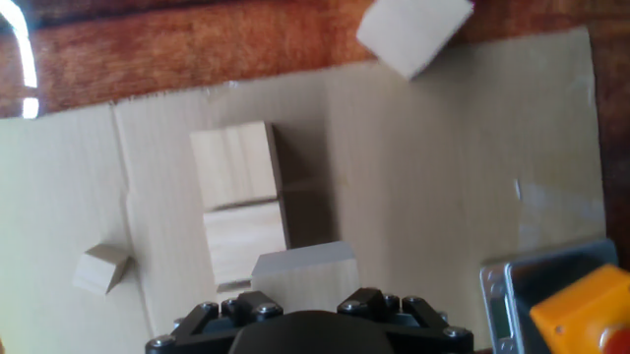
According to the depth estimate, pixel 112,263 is thirty-eight centimetres from the camera.
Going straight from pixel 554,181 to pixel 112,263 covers forty centimetres.
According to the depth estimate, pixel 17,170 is forty centimetres from the camera.
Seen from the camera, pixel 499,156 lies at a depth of forty-one centimetres.
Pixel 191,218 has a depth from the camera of forty-one centimetres.
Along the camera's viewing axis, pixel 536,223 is forty-two centimetres out.
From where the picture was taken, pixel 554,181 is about forty-one centimetres away.
